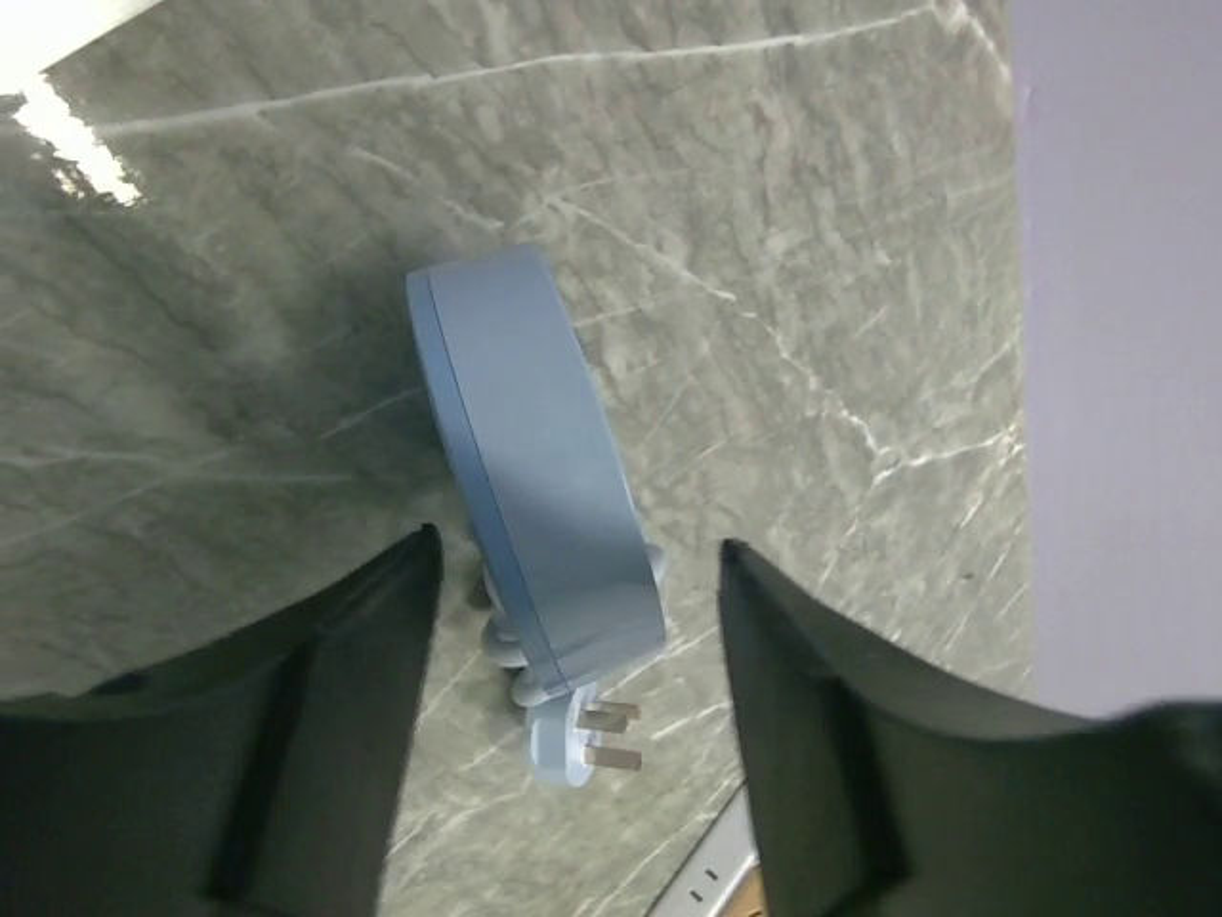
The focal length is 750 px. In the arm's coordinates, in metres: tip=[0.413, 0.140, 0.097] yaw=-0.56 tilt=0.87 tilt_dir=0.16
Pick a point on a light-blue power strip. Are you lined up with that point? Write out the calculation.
Light-blue power strip: pixel (535, 497)
Where the gripper would land if it went straight down: (578, 552)
Offset right in the picture ≈ -0.016 m
Offset up in the picture ≈ 0.018 m
Picture right, in the arm's axes = (cos(yaw), sin(yaw)) = (cos(-0.56), sin(-0.56)) = (0.847, -0.531)
Picture up, in the arm's axes = (-sin(yaw), cos(yaw)) = (0.531, 0.847)
Move = offset right × picture right + offset up × picture up = -0.016 × (0.847, -0.531) + 0.018 × (0.531, 0.847) = (-0.004, 0.024) m
Target = tip + move = (0.413, 0.140) + (-0.004, 0.024) = (0.409, 0.164) m
Distance to move = √((-0.004)² + 0.024²) = 0.024 m
Lined up (within 0.02 m)? 0.024 ≥ 0.02, so no
